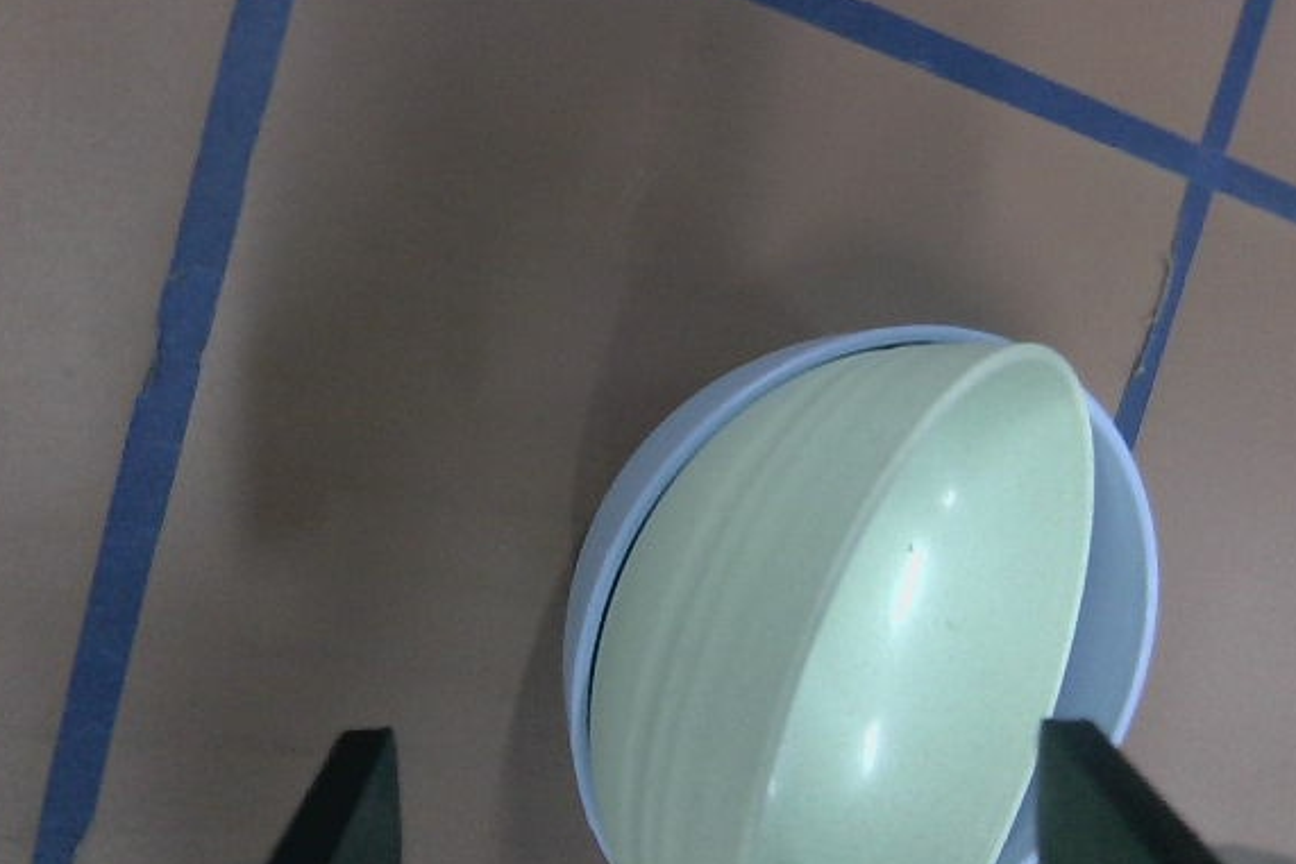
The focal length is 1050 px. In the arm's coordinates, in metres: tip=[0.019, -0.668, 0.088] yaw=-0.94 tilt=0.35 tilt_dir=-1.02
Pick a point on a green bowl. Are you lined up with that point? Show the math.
Green bowl: pixel (870, 642)
Going straight down, the gripper lands at: (709, 748)
Error right in the picture: about 0.073 m
Error up in the picture: about -0.021 m (measured parallel to the ground, though from here the point appears above the landing spot)
Picture right, in the arm's axes = (cos(yaw), sin(yaw)) = (cos(-0.94), sin(-0.94)) = (0.590, -0.808)
Picture up, in the arm's axes = (-sin(yaw), cos(yaw)) = (0.808, 0.590)
Move = error right * picture right + error up * picture up = 0.073 * (0.590, -0.808) + (-0.021) * (0.808, 0.590) = (0.026, -0.071) m
Target = tip + move = (0.019, -0.668) + (0.026, -0.071) = (0.045, -0.739) m
Distance to move = sqrt(0.026^2 + (-0.071)^2) = 0.076 m
Lined up (within 0.02 m)? 0.076 >= 0.02, so no
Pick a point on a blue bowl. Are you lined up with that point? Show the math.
Blue bowl: pixel (627, 545)
Going straight down, the gripper lands at: (709, 748)
Error right in the picture: about -0.001 m
Error up in the picture: about 0.023 m
Picture right, in the arm's axes = (cos(yaw), sin(yaw)) = (cos(-0.94), sin(-0.94)) = (0.590, -0.808)
Picture up, in the arm's axes = (-sin(yaw), cos(yaw)) = (0.808, 0.590)
Move = error right * picture right + error up * picture up = -0.001 * (0.590, -0.808) + 0.023 * (0.808, 0.590) = (0.018, 0.014) m
Target = tip + move = (0.019, -0.668) + (0.018, 0.014) = (0.037, -0.654) m
Distance to move = sqrt(0.018^2 + 0.014^2) = 0.023 m
Lined up (within 0.02 m)? 0.023 >= 0.02, so no
